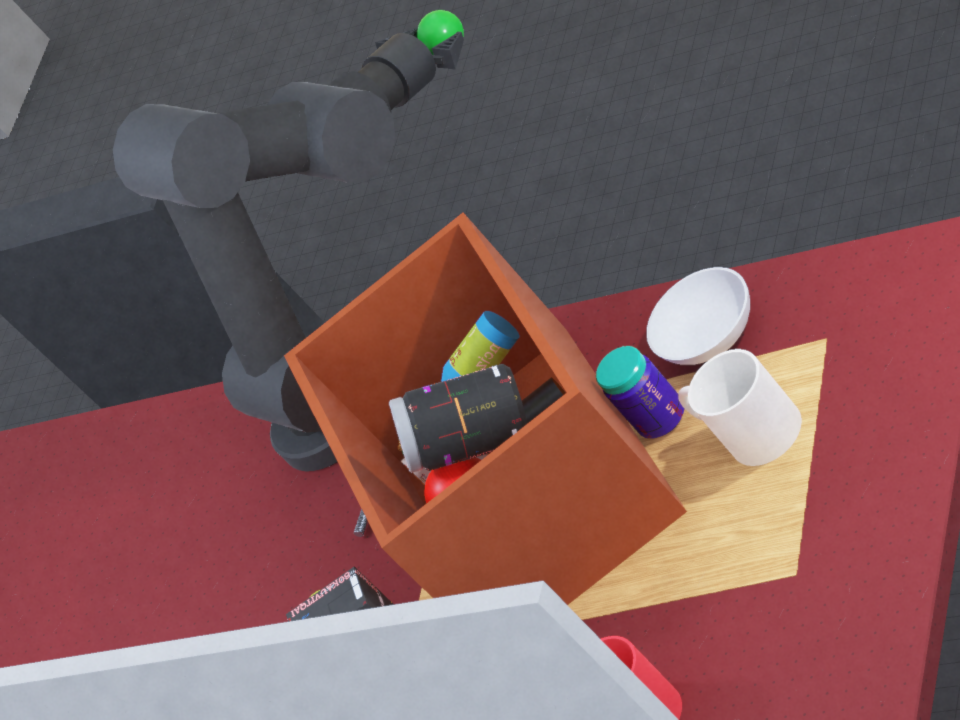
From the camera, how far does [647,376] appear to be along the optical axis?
3137mm

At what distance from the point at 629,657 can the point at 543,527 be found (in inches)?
7.34

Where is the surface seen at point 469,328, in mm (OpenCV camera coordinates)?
(-12, -36, 3336)

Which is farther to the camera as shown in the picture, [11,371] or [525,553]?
[11,371]

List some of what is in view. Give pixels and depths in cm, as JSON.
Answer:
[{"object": "jar", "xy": [639, 392], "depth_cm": 313.5}, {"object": "bottle", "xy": [482, 346], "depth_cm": 318.4}]

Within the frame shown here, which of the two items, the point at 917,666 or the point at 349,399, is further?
the point at 349,399

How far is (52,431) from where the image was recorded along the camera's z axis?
3.87 m

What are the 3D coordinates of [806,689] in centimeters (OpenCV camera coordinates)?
(32.0, 32.3, 285.0)

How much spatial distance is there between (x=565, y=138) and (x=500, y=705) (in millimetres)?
2572

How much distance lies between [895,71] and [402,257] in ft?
3.04

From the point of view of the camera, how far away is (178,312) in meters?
4.51

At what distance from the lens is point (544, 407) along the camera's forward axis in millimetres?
3259

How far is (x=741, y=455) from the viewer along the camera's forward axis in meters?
3.07

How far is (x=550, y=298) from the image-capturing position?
463.5cm

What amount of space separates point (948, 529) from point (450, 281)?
0.69 meters

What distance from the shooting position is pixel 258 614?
339.3 cm

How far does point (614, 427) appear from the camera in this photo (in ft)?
9.93

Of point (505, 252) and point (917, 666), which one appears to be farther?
point (505, 252)
